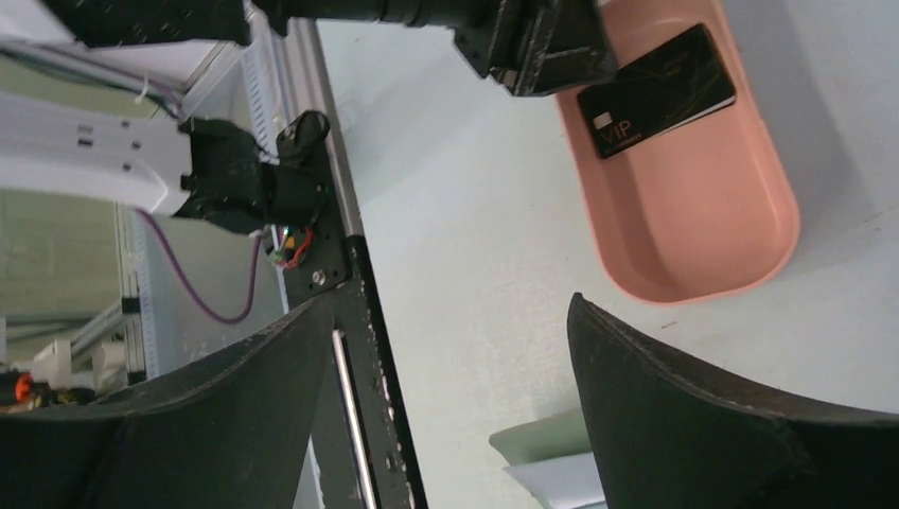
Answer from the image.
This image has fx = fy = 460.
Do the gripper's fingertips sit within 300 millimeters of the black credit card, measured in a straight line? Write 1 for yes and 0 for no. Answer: 1
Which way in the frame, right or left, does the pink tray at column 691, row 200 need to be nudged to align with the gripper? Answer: left
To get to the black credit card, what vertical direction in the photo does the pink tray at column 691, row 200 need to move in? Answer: up
